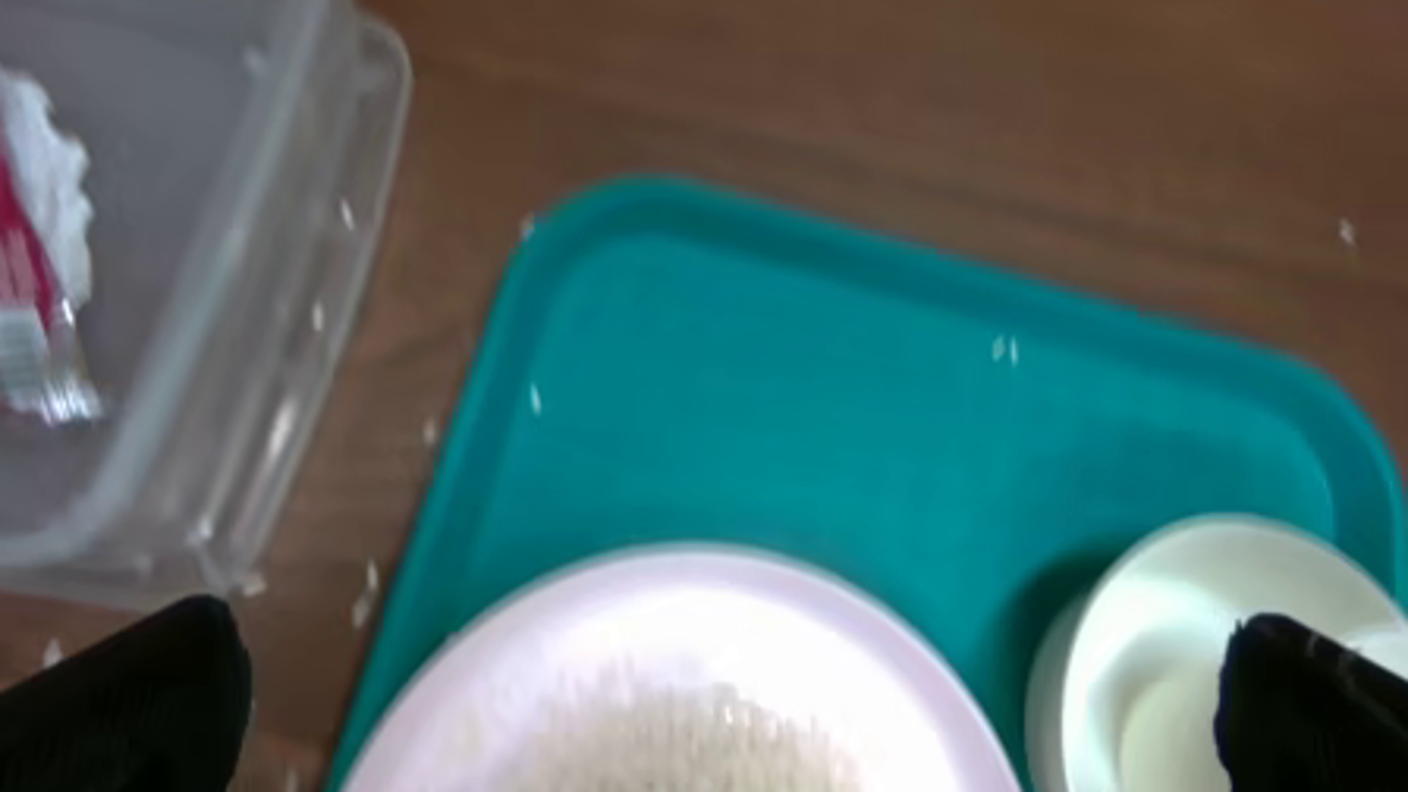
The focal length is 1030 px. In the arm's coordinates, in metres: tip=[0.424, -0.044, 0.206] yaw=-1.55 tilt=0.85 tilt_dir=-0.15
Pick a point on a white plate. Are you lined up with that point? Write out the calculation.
White plate: at (667, 617)
Where the gripper would land if lowered vertically: (589, 683)
Gap right in the picture ≈ 0.019 m
Gap up in the picture ≈ 0.018 m
Picture right, in the arm's axes = (cos(yaw), sin(yaw)) = (cos(-1.55), sin(-1.55)) = (0.021, -1.000)
Picture up, in the arm's axes = (-sin(yaw), cos(yaw)) = (1.000, 0.021)
Move = gap right * picture right + gap up * picture up = 0.019 * (0.021, -1.000) + 0.018 * (1.000, 0.021) = (0.018, -0.019) m
New position = tip + move = (0.424, -0.044) + (0.018, -0.019) = (0.442, -0.063) m
Distance to move = sqrt(0.018^2 + (-0.019)^2) = 0.026 m
Lined up (within 0.02 m)? 0.026 >= 0.02, so no
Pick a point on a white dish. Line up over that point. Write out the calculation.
White dish: at (1123, 683)
Where the gripper would land if lowered vertically: (589, 683)
Gap right in the picture ≈ 0.156 m
Gap up in the picture ≈ 0.001 m
Picture right, in the arm's axes = (cos(yaw), sin(yaw)) = (cos(-1.55), sin(-1.55)) = (0.021, -1.000)
Picture up, in the arm's axes = (-sin(yaw), cos(yaw)) = (1.000, 0.021)
Move = gap right * picture right + gap up * picture up = 0.156 * (0.021, -1.000) + 0.001 * (1.000, 0.021) = (0.004, -0.156) m
New position = tip + move = (0.424, -0.044) + (0.004, -0.156) = (0.428, -0.200) m
Distance to move = sqrt(0.004^2 + (-0.156)^2) = 0.156 m
Lined up before the move (within 0.02 m)? 0.156 >= 0.02, so no
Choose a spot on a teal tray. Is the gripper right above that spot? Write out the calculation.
Teal tray: at (768, 381)
Where the gripper would land if lowered vertically: (589, 683)
Gap right in the picture ≈ 0.051 m
Gap up in the picture ≈ 0.091 m
Picture right, in the arm's axes = (cos(yaw), sin(yaw)) = (cos(-1.55), sin(-1.55)) = (0.021, -1.000)
Picture up, in the arm's axes = (-sin(yaw), cos(yaw)) = (1.000, 0.021)
Move = gap right * picture right + gap up * picture up = 0.051 * (0.021, -1.000) + 0.091 * (1.000, 0.021) = (0.092, -0.049) m
New position = tip + move = (0.424, -0.044) + (0.092, -0.049) = (0.516, -0.093) m
Distance to move = sqrt(0.092^2 + (-0.049)^2) = 0.104 m
Lined up (within 0.02 m)? 0.104 >= 0.02, so no
